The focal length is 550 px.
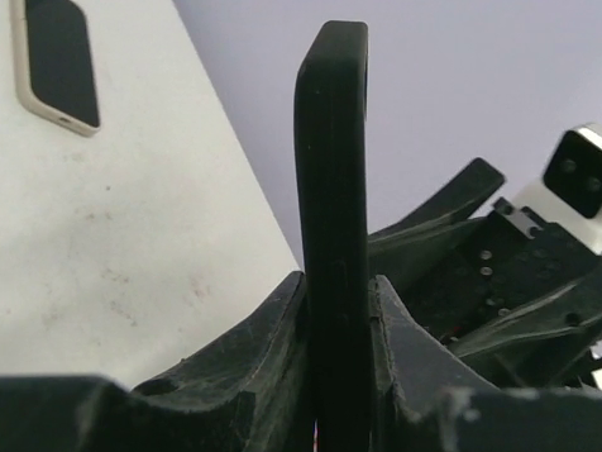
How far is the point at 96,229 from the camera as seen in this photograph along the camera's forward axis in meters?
0.471

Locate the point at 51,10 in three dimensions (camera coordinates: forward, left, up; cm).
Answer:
(51.6, 22.3, 19.4)

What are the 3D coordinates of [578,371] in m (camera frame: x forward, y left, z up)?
(0.346, -0.185, -0.097)

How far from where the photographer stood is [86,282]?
436mm

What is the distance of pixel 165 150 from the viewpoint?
61.2 cm

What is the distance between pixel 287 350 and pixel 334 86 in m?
0.045

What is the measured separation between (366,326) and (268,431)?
3.4 centimetres

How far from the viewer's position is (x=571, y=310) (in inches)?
9.81

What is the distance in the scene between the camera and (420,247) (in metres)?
0.278

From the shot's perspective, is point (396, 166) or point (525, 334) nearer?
point (525, 334)

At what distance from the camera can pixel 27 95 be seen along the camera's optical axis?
0.451m

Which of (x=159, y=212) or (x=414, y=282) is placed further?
(x=159, y=212)

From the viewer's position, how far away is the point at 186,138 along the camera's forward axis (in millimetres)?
661

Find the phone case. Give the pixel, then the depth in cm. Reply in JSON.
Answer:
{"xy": [331, 166], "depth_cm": 9.2}

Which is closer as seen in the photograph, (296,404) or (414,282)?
(296,404)

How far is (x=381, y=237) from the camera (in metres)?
0.264

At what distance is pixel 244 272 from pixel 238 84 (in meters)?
0.319

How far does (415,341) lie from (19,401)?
0.229 feet
